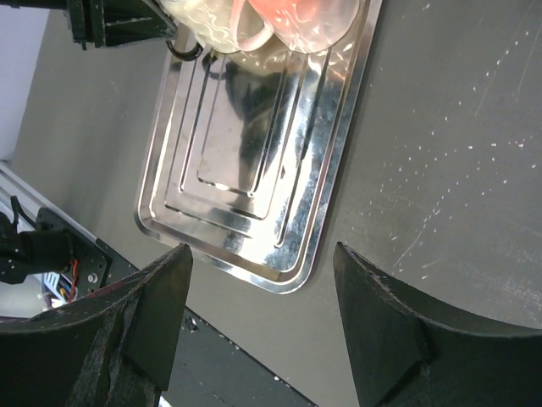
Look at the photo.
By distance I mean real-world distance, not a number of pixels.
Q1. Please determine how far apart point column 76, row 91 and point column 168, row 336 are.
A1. roughly 22.0 in

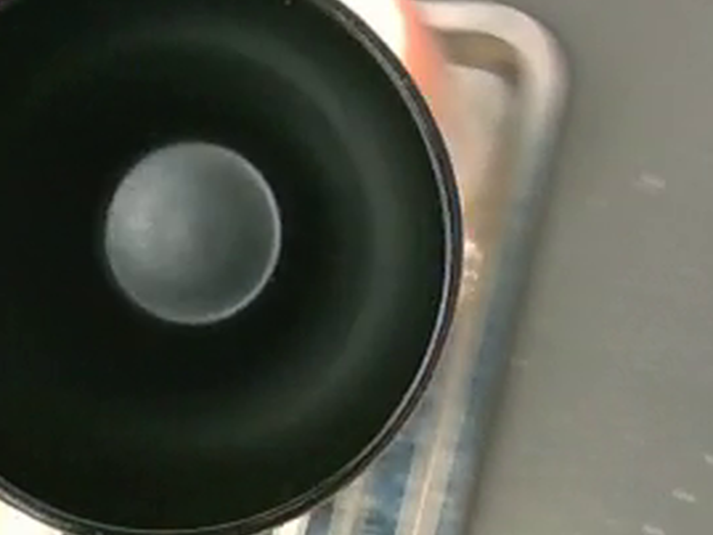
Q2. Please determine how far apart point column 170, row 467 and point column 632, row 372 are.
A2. roughly 11.2 in

